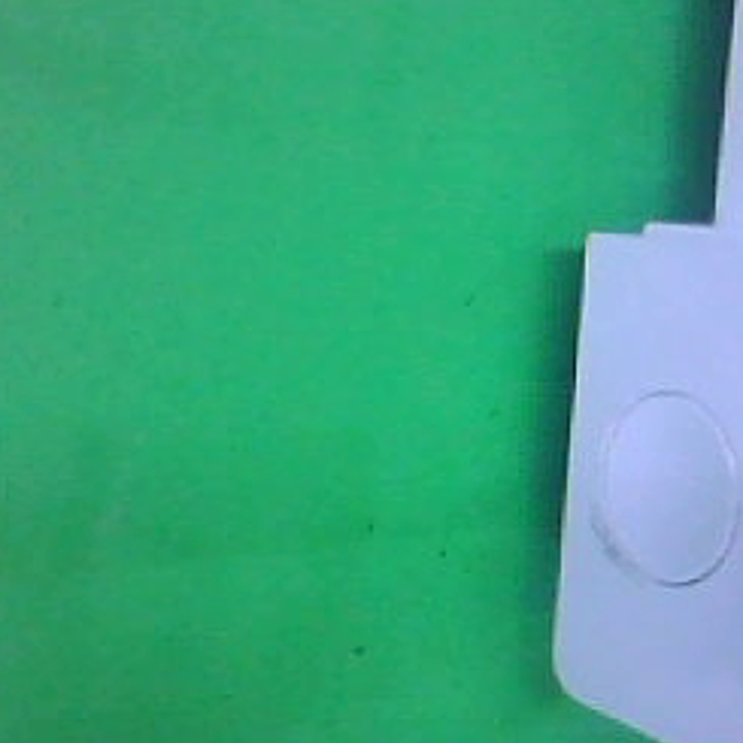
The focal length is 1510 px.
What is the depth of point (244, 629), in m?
0.287
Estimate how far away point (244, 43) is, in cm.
27.2
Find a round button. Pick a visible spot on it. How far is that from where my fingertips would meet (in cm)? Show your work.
Where the fingertips would meet: pixel (403, 742), depth ≈ 12.0 cm
Round button: pixel (671, 492), depth ≈ 26.9 cm
Forward = object depth - fingertip depth = 26.9 - 12.0 = 14.9 cm
Right of the fingertips ≈ 4.8 cm
Down from the fingertips ≈ -0.6 cm
Distance = √(forward² + right² + down²) = √(14.9² + 4.8² + (-0.6)²) = 15.7 cm
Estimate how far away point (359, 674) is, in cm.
30.3
